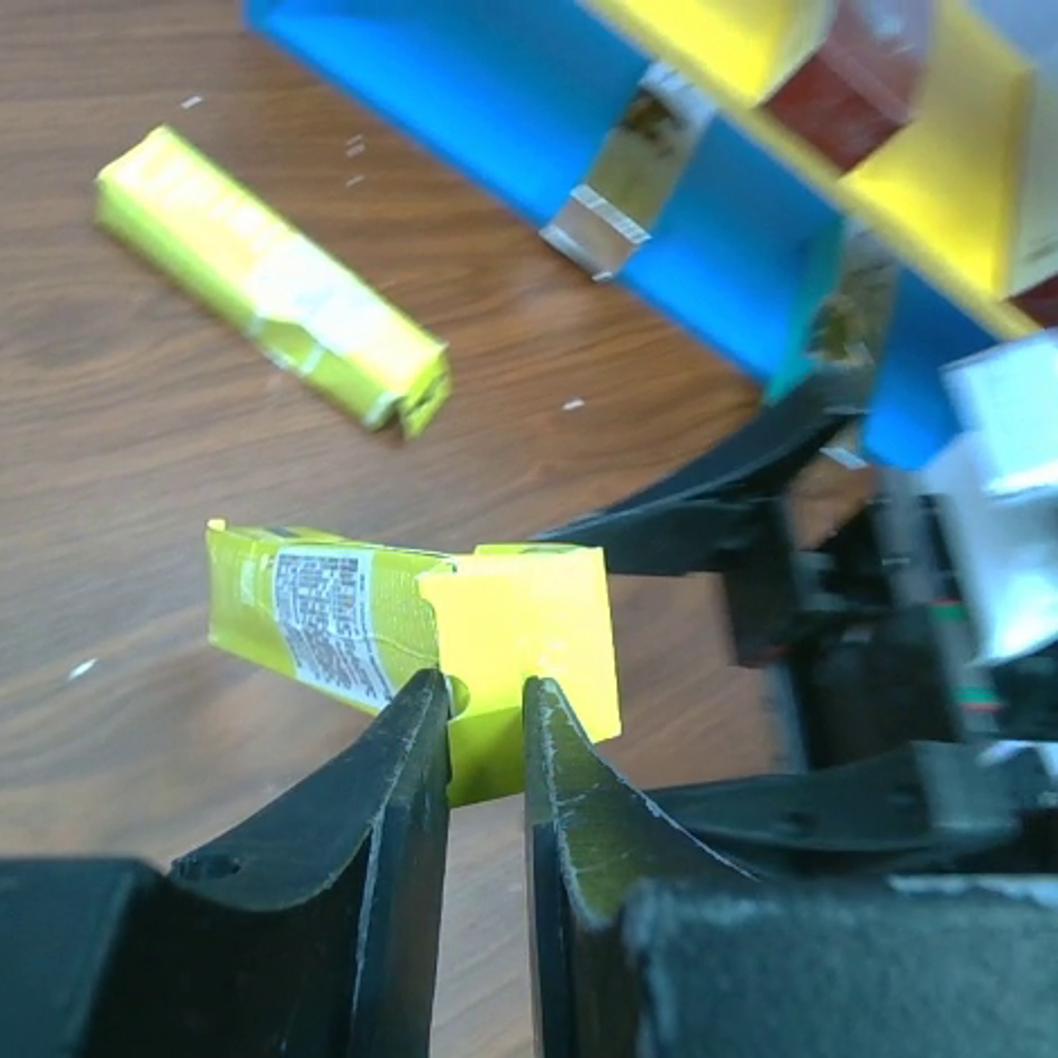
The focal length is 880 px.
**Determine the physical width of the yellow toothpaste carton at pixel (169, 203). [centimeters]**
5.2 centimeters.

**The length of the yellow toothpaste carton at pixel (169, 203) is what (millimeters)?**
174 millimeters.

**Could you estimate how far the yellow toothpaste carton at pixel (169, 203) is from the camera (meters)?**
0.378 meters.

